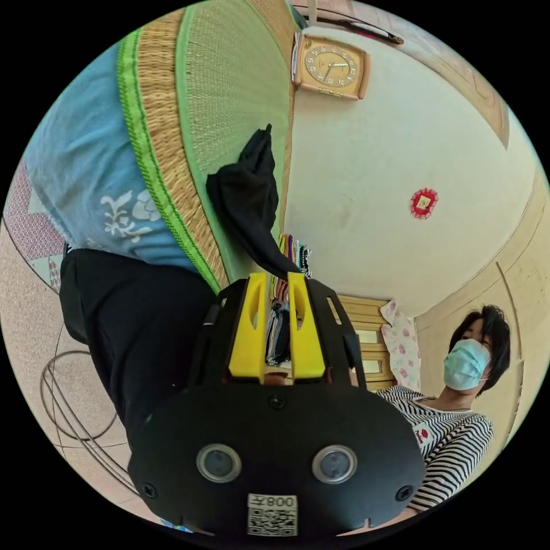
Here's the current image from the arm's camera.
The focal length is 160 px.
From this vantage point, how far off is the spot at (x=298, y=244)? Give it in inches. About 52in from the camera.
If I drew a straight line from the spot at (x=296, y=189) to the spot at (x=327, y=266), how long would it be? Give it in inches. Around 40in.
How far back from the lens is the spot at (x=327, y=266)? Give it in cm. Looks like 186cm.
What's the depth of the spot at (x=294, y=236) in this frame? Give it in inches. Depth: 62in.
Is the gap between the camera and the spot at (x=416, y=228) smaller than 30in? nope
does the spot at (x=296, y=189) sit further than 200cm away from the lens nope
